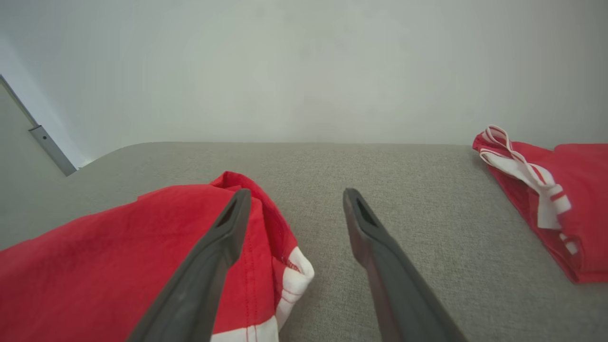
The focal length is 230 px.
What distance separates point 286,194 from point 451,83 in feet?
1.163

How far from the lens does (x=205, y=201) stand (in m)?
0.167

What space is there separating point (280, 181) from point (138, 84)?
1.907ft

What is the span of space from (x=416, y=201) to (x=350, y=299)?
0.117 meters

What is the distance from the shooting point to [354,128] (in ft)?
1.622

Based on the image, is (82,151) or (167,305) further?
(82,151)

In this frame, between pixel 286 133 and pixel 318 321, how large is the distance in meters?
0.445

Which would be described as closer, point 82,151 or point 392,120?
point 392,120

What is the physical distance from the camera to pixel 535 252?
0.165 metres

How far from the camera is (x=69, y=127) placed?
2.683 ft

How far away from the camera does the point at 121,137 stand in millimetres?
751

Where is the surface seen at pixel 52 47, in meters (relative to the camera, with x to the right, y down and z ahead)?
(-0.740, -0.357, 0.642)

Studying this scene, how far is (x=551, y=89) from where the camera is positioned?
354 millimetres

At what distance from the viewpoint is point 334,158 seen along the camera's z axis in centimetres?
31.5

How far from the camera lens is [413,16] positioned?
0.364 meters

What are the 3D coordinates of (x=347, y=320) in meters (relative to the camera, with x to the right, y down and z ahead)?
(0.028, 0.097, 0.146)

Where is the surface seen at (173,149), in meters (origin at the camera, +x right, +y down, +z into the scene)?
(-0.237, -0.034, 0.424)

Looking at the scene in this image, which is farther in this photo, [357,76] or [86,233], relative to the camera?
[357,76]

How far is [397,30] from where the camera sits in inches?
15.00

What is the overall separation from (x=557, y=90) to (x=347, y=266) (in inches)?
18.08

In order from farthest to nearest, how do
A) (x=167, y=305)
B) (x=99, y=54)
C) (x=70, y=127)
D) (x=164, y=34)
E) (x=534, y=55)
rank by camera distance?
(x=70, y=127), (x=99, y=54), (x=164, y=34), (x=534, y=55), (x=167, y=305)

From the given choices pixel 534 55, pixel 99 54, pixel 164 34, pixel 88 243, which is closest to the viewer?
pixel 88 243

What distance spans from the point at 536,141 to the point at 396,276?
517 mm
